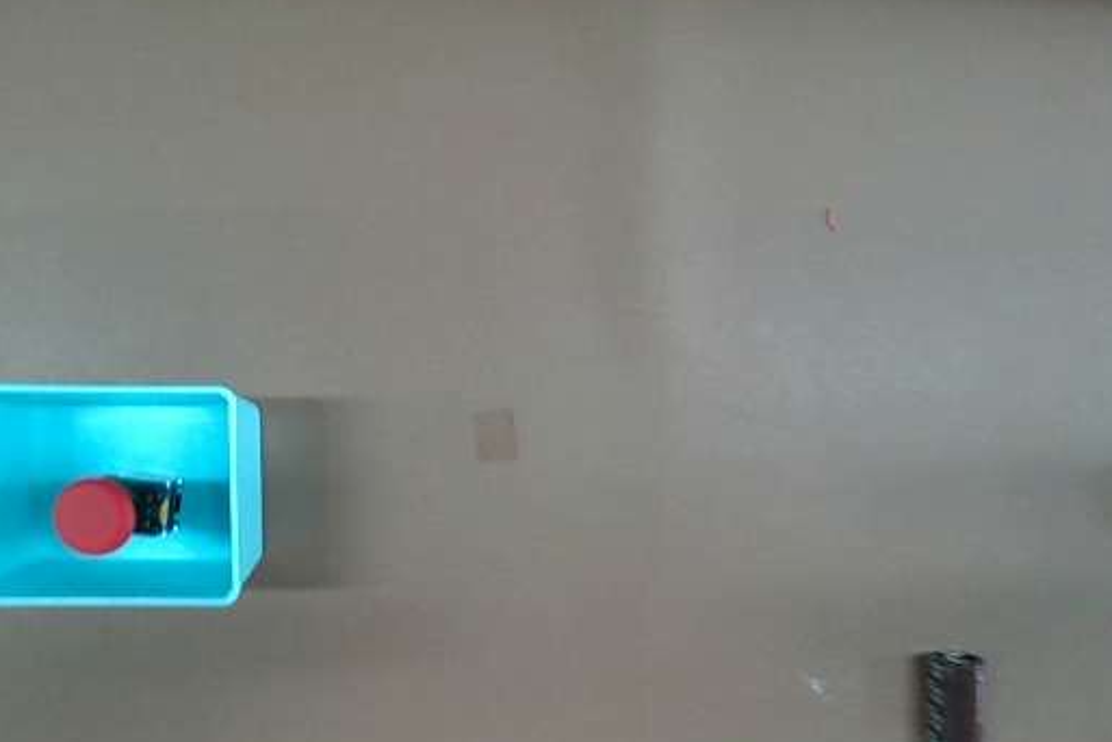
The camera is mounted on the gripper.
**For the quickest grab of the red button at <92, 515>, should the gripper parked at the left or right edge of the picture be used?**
Left

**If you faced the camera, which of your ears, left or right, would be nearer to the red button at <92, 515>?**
Right

